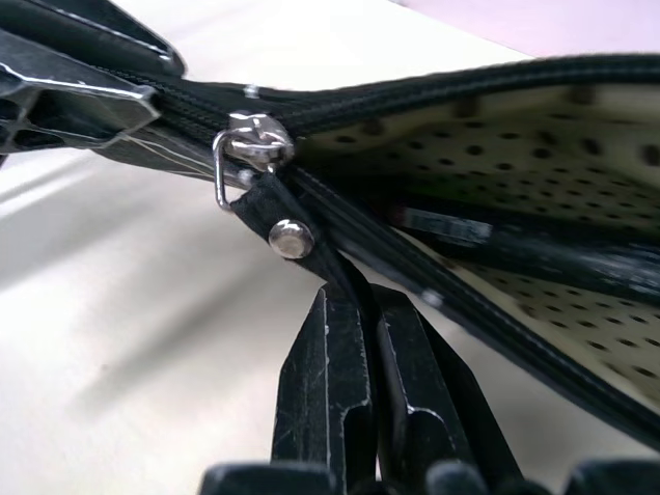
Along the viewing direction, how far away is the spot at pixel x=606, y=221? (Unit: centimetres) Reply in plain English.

The distance from the camera to the spot at pixel x=606, y=221 is 9.9 centimetres.

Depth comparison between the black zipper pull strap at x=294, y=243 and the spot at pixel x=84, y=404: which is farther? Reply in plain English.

Seen from the camera, of the black zipper pull strap at x=294, y=243 and the spot at pixel x=84, y=404 the further one is the spot at pixel x=84, y=404.

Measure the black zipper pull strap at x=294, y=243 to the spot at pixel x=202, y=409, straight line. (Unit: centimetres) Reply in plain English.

The black zipper pull strap at x=294, y=243 and the spot at pixel x=202, y=409 are 9.4 centimetres apart.

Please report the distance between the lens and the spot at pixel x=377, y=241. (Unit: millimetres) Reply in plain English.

From the viewpoint of this photo, the spot at pixel x=377, y=241 is 75 millimetres away.

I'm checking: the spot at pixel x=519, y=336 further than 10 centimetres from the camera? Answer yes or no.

No.

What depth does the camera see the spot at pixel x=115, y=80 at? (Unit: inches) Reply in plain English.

In camera coordinates, the spot at pixel x=115, y=80 has a depth of 3.2 inches.

